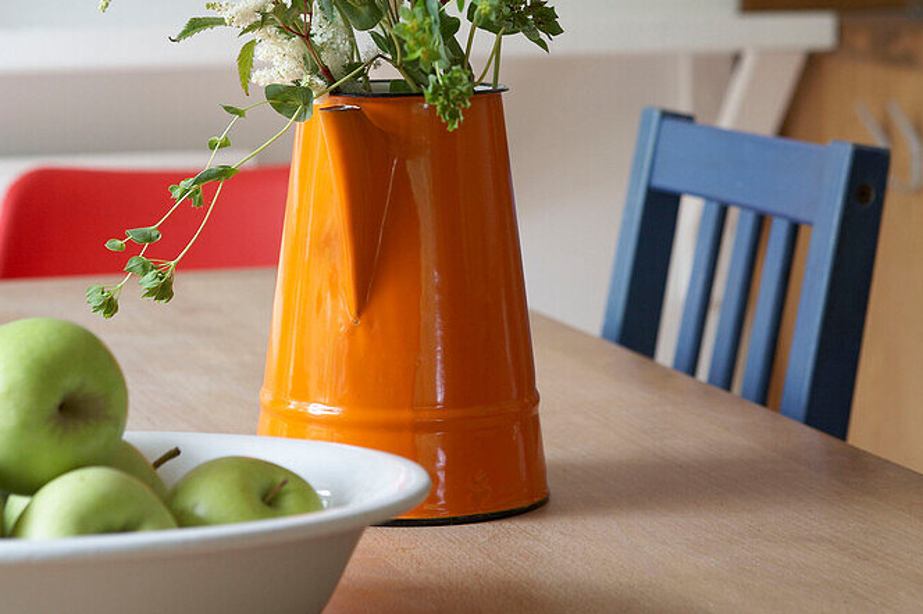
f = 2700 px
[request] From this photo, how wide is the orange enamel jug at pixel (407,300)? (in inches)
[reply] 5.2 in
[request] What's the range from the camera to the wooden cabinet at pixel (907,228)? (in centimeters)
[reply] 293.7 cm
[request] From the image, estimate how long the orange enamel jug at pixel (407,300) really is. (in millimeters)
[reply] 226 mm
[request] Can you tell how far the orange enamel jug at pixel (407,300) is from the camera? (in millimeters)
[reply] 1410 mm
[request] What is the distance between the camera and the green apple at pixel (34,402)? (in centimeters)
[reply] 117.4 cm
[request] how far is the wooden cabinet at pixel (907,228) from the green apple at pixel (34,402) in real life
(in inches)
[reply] 74.5 in
